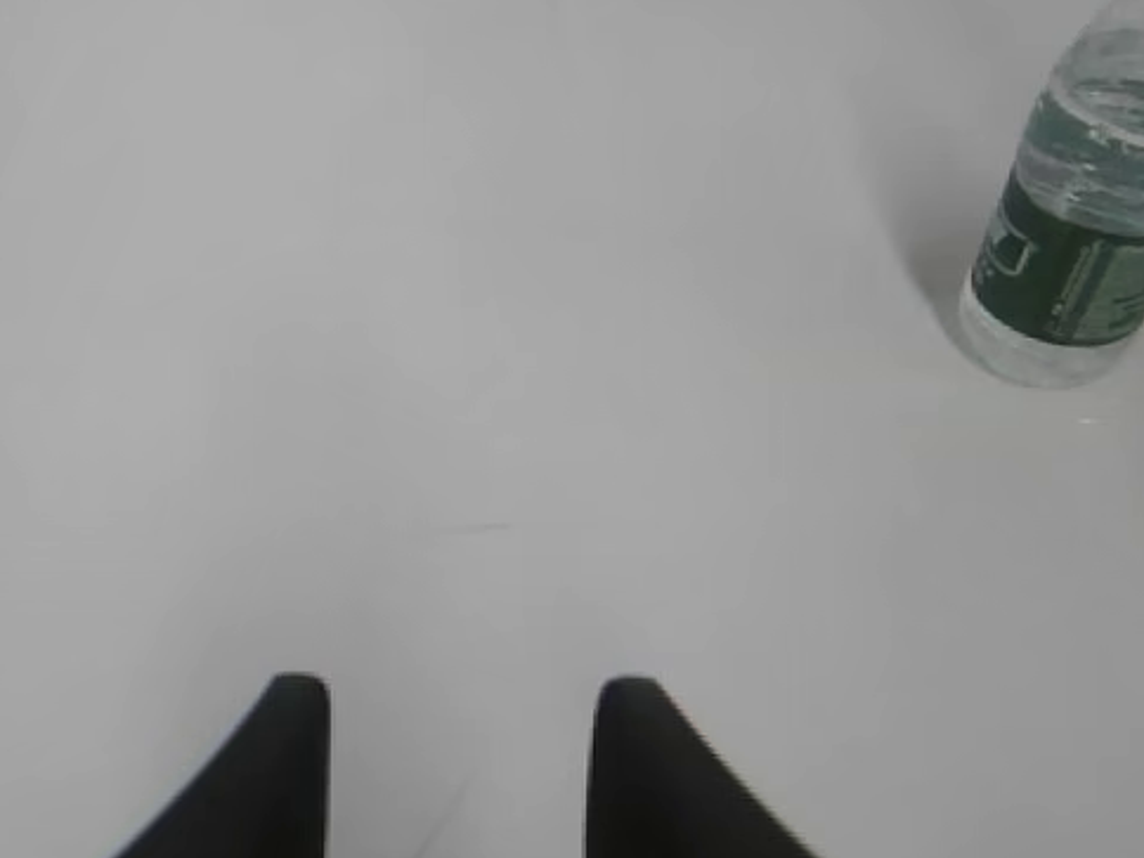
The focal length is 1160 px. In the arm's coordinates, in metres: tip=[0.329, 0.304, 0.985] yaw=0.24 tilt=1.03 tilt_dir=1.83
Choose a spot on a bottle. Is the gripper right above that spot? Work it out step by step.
Bottle: pixel (1100, 204)
Going straight down, the gripper lands: below the image
Error right in the image ≈ 0.194 m
Error up in the image ≈ 0.238 m
Image right, in the arm's axes = (cos(yaw), sin(yaw)) = (cos(0.24), sin(0.24)) = (0.971, 0.238)
Image up, in the arm's axes = (-sin(yaw), cos(yaw)) = (-0.238, 0.971)
Move = error right × image right + error up × image up = 0.194 × (0.971, 0.238) + 0.238 × (-0.238, 0.971) = (0.132, 0.277) m
Target = tip + move = (0.329, 0.304) + (0.132, 0.277) = (0.461, 0.581) m
Distance to move = √(0.132² + 0.277²) = 0.307 m
Lined up (within 0.02 m)? 0.307 ≥ 0.02, so no
